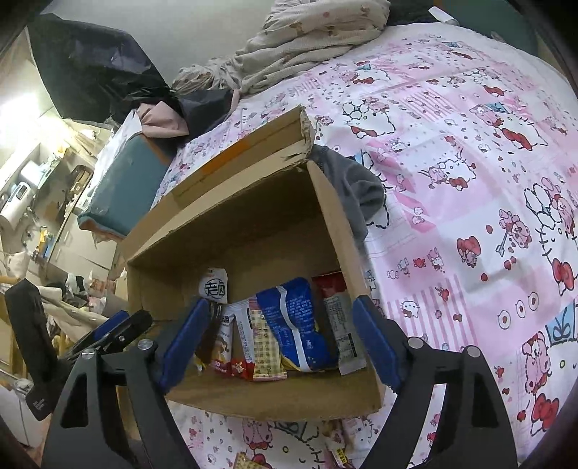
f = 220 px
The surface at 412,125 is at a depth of 27 cm.
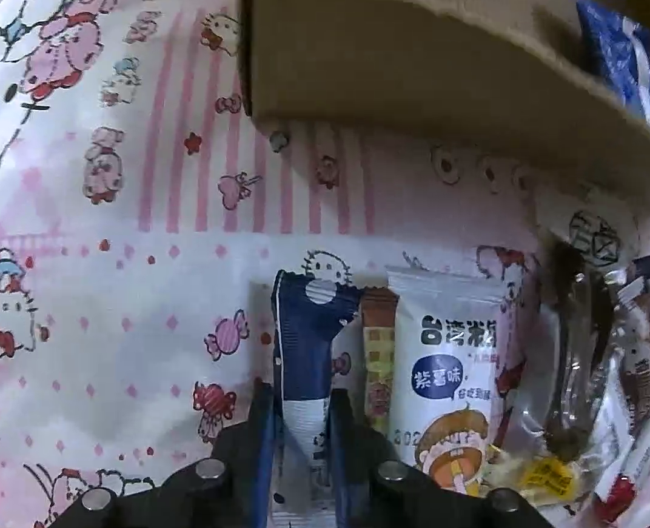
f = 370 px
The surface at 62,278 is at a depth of 10 cm.
